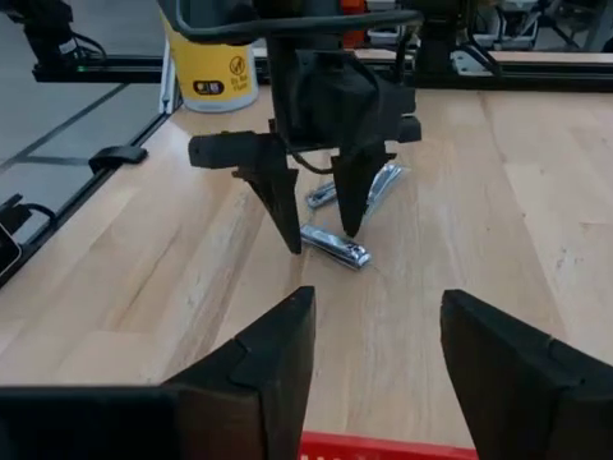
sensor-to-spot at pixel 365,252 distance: 32.8 cm
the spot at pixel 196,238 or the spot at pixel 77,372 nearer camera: the spot at pixel 77,372
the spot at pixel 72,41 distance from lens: 68.5 cm
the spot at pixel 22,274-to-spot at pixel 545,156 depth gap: 8.9 cm
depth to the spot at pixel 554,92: 56.7 cm
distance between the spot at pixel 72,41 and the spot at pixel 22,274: 50.2 cm
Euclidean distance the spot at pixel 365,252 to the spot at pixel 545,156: 26.0 cm
